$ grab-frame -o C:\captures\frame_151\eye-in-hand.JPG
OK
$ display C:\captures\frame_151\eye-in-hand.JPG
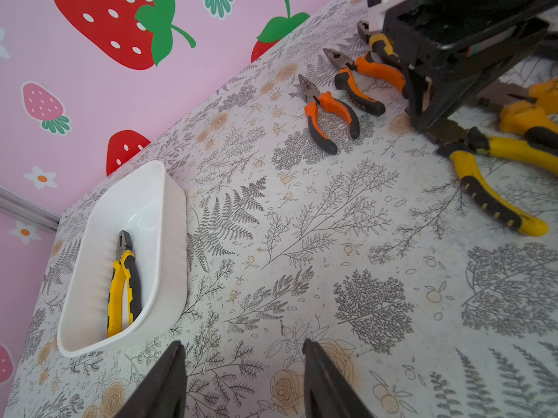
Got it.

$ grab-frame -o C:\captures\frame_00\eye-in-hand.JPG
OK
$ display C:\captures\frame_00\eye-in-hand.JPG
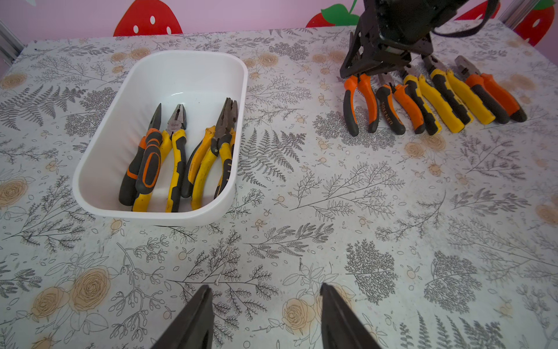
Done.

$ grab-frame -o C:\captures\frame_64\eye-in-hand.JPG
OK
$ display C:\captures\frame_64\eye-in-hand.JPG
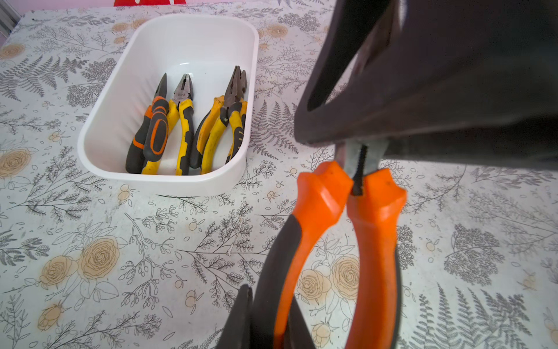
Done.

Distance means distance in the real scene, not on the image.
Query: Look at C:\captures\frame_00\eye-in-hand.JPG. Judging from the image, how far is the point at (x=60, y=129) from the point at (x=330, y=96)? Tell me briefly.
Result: Close to 17.3 inches.
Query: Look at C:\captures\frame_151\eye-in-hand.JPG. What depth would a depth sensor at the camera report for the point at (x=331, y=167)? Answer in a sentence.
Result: The point at (x=331, y=167) sits about 11.0 inches away.
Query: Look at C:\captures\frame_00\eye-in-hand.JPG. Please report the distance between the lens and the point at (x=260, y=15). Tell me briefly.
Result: 17.1 inches or so.
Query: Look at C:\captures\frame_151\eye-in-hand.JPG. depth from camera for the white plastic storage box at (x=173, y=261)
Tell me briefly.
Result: 10.3 inches or so.
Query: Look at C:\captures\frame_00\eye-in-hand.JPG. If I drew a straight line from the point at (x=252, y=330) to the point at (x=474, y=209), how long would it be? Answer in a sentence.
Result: It comes to 11.7 inches.
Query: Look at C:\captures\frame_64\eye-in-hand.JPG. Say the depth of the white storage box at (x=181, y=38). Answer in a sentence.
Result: The camera is 11.1 inches from the white storage box at (x=181, y=38).
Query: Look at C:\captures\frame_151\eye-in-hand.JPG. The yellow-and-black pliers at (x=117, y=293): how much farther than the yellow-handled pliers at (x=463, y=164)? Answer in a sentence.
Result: Depth difference is 3.4 inches.
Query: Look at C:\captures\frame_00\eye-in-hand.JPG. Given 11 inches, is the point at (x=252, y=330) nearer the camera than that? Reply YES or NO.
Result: YES.
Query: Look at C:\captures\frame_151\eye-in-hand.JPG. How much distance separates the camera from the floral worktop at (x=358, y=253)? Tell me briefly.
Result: Roughly 8.8 inches.
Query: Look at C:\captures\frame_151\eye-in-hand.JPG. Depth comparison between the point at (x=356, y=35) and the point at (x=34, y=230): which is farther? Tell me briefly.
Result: The point at (x=34, y=230).
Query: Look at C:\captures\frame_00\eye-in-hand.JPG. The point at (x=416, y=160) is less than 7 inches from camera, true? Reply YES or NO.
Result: NO.
